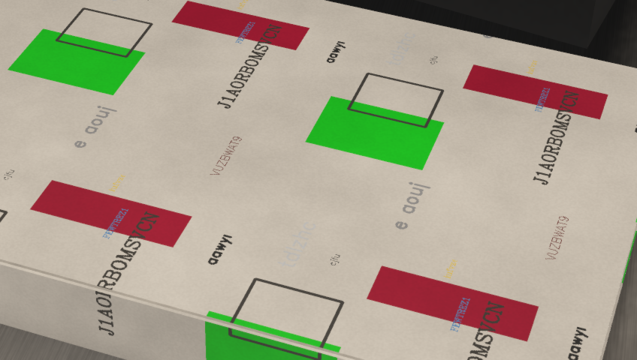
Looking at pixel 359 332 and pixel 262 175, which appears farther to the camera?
pixel 262 175

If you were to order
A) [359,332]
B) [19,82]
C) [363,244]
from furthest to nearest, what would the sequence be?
1. [19,82]
2. [363,244]
3. [359,332]

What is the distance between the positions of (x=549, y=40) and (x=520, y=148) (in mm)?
104

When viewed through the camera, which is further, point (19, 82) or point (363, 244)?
point (19, 82)

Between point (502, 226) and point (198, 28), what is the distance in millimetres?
138

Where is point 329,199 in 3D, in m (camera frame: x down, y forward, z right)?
(0.006, 0.443, 0.003)

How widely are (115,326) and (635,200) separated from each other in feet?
0.53

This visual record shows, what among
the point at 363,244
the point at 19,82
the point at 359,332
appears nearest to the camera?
the point at 359,332

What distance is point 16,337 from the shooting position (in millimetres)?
432

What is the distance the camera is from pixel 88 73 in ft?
1.60

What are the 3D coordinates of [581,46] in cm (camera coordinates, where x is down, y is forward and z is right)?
(-5.1, 55.3, 9.9)

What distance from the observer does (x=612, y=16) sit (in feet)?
1.87

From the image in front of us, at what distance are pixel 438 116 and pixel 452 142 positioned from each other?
1.4 cm

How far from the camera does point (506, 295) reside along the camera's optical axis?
41.4cm

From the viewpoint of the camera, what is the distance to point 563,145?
0.47 metres

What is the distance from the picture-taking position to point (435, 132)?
0.47 m

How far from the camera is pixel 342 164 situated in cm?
45.6

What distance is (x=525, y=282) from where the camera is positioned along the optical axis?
418mm

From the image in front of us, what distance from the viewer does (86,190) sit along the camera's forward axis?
1.453ft

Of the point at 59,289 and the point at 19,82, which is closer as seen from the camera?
the point at 59,289

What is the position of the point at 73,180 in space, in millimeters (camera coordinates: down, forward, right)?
(0, 446, -74)

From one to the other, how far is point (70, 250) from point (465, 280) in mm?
114

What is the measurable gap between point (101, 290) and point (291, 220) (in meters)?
0.06
